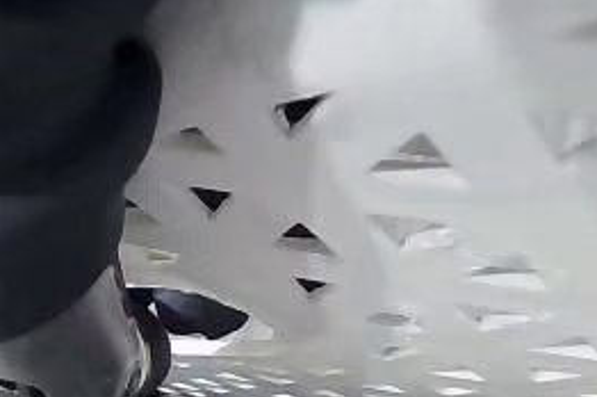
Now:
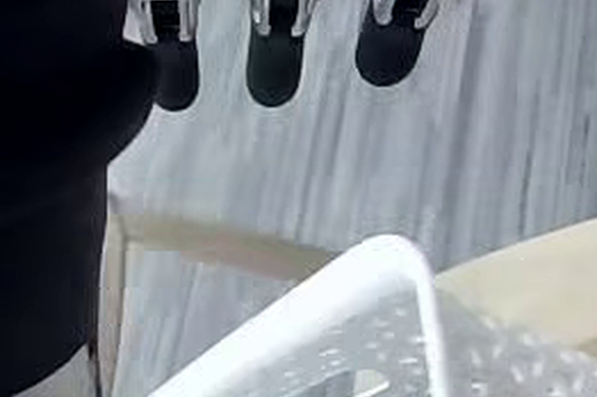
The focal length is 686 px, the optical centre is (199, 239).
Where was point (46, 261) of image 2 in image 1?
on the gripper
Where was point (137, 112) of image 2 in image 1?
on the gripper
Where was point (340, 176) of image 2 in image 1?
hidden
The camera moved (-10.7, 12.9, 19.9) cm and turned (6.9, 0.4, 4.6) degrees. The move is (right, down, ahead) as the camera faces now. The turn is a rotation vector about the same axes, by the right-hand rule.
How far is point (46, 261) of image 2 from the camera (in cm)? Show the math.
Match in image 1: it moves with the camera, so can't triangulate
Depth ≈ 6.6 cm
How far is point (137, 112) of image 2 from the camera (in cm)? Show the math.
Match in image 1: it moves with the camera, so can't triangulate
Depth ≈ 6.5 cm
